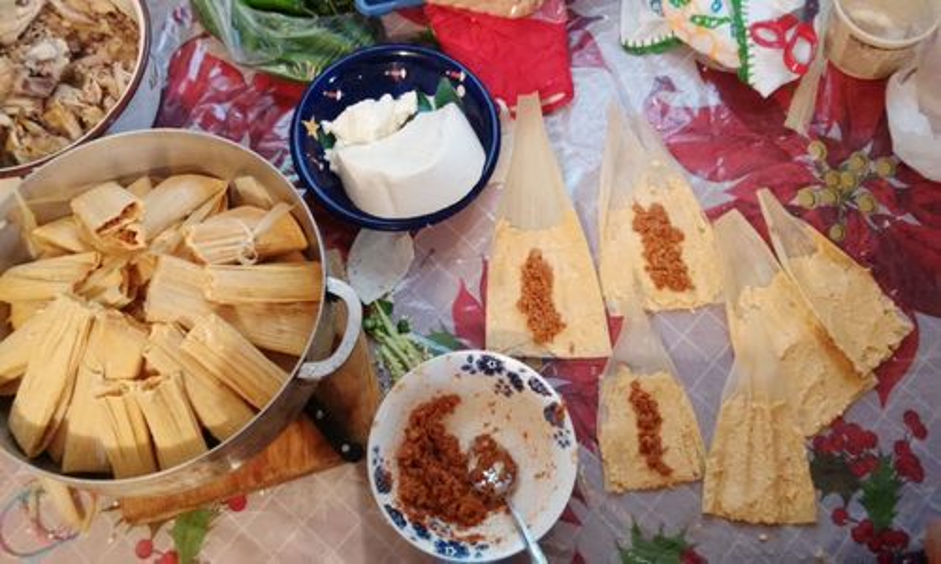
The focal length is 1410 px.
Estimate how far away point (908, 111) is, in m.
1.049
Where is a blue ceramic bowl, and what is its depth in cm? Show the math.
Position in the image: (373, 85)
Edge pixels: (292, 155), (482, 85)
Apparent span = sqrt((482 - 292)^2 + (155 - 85)^2) = 202 px
Physical span: about 15.2 cm
Depth = focal length * physical span / apparent span = 1410 * 15.2 / 202 = 106.1 cm
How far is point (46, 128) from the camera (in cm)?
100.8
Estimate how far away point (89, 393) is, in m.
0.887
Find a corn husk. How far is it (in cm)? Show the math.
Position in the image: (556, 245)
Edge pixels: (522, 96), (554, 356)
Apparent span = sqrt((554 - 522)^2 + (356 - 96)^2) = 262 px
Physical span: about 19.1 cm
Depth = focal length * physical span / apparent span = 1410 * 19.1 / 262 = 102.8 cm
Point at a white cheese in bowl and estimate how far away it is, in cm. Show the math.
Position in the image: (413, 166)
Edge pixels: (345, 187), (480, 145)
Apparent span = sqrt((480 - 345)^2 + (187 - 145)^2) = 141 px
Physical span: about 10.1 cm
Depth = focal length * physical span / apparent span = 1410 * 10.1 / 141 = 101.0 cm
